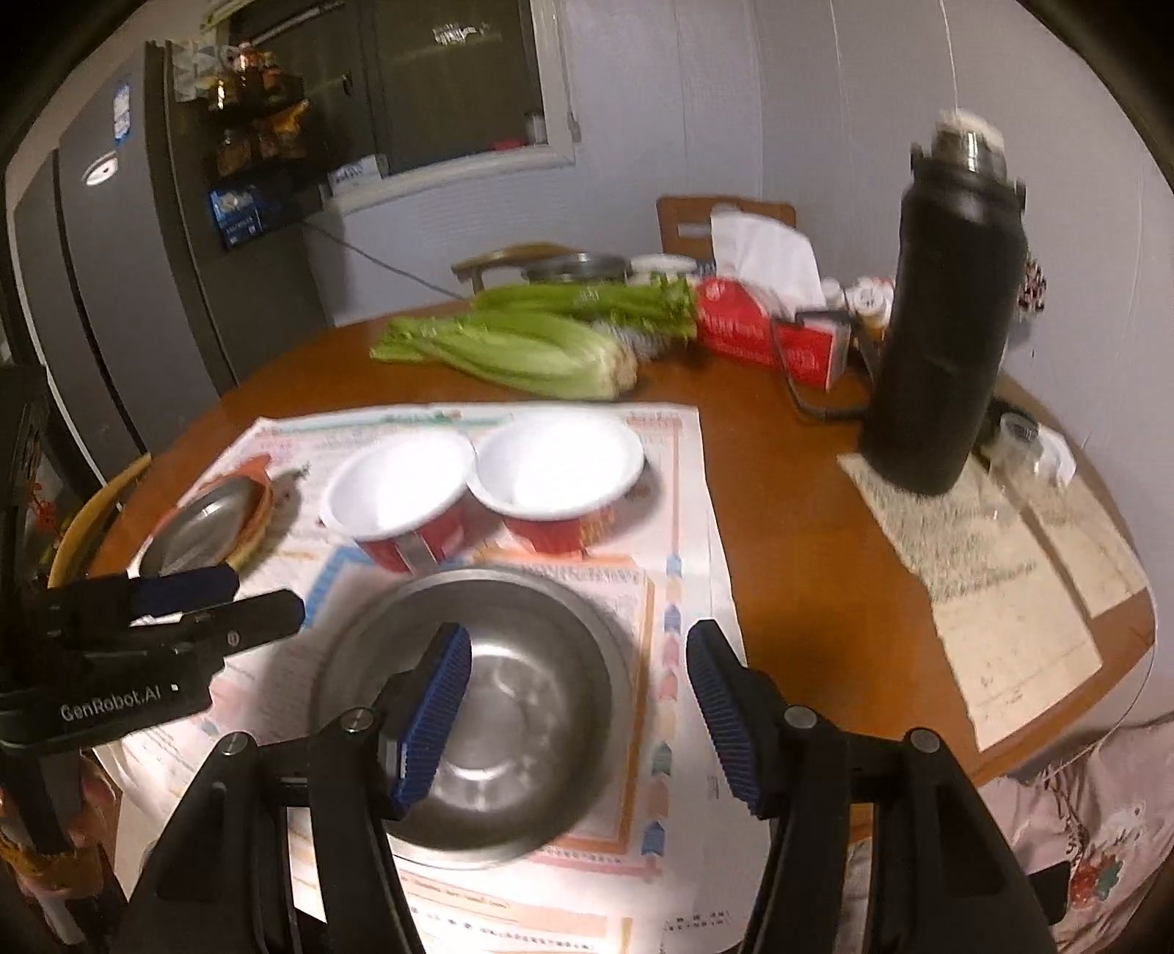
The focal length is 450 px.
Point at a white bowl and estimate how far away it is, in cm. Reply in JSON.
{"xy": [552, 465], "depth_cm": 31.6}
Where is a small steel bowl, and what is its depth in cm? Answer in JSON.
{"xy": [544, 720], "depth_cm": 20.2}
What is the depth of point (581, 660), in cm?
19.9
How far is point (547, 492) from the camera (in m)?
0.316
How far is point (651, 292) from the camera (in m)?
0.386
